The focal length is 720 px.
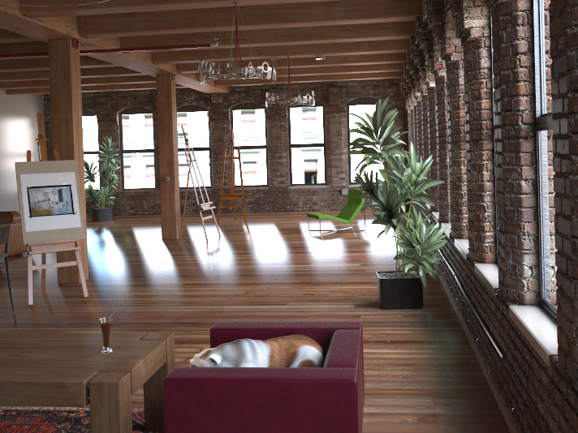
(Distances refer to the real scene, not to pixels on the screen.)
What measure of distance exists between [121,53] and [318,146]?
8287mm

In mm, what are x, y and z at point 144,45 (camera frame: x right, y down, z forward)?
(-2081, -2466, 10238)

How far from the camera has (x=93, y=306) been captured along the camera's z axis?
772cm

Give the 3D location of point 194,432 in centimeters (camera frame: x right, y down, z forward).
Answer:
(-42, 96, 327)

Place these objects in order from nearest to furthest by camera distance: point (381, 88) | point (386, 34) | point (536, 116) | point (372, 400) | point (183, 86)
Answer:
point (536, 116) < point (372, 400) < point (386, 34) < point (183, 86) < point (381, 88)

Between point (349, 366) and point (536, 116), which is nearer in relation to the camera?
point (349, 366)

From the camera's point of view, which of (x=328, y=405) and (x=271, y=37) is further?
(x=271, y=37)

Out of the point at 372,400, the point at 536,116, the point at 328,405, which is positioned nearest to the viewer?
the point at 328,405

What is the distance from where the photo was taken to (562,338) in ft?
9.45

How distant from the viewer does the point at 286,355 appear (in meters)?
3.76

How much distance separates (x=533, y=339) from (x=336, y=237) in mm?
9497

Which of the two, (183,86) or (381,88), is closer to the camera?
(183,86)

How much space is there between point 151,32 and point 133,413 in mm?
5601

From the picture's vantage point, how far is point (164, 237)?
13522 mm

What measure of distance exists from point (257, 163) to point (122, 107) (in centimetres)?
376

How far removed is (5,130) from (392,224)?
1244 centimetres

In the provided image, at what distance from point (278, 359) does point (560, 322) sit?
1.45 metres

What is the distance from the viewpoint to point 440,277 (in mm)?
8636

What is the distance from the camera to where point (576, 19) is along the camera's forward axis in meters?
2.56

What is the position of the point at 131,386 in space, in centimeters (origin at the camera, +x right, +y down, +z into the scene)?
(-77, 82, 356)

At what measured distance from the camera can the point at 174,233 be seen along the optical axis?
1349cm

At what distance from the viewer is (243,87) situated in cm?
1788

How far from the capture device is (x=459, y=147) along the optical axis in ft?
22.5
